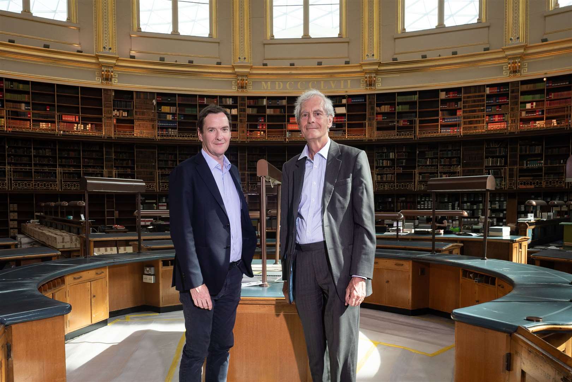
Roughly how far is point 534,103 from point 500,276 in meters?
9.79

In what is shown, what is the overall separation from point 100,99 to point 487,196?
10960 mm

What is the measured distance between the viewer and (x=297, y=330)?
2.43 meters

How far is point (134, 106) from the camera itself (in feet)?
37.9

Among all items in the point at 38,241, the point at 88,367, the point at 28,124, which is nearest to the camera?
the point at 88,367

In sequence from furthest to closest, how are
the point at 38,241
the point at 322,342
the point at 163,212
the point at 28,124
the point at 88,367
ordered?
1. the point at 28,124
2. the point at 38,241
3. the point at 163,212
4. the point at 88,367
5. the point at 322,342

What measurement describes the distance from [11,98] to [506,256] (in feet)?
38.7

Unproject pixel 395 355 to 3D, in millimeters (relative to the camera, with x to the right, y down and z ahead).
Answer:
(847, 1274, 3115)

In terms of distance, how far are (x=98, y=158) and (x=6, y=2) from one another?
15.6 feet

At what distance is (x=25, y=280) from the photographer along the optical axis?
2.66m

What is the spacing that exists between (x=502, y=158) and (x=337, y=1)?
683cm

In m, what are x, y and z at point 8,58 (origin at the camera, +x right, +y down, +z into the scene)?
(-7.20, -3.44, 10.43)

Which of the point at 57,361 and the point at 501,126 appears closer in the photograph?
the point at 57,361

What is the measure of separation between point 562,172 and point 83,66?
1303 cm

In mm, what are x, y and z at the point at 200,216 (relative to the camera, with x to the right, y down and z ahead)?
(-367, 110, 1729)

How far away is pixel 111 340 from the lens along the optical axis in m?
3.47

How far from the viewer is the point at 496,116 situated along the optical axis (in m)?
11.1

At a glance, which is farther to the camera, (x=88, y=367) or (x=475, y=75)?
(x=475, y=75)

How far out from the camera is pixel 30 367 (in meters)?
1.84

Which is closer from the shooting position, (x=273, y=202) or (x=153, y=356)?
(x=153, y=356)

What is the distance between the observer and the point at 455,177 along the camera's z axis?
140 inches

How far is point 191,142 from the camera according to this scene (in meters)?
11.6

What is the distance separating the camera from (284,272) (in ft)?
5.95
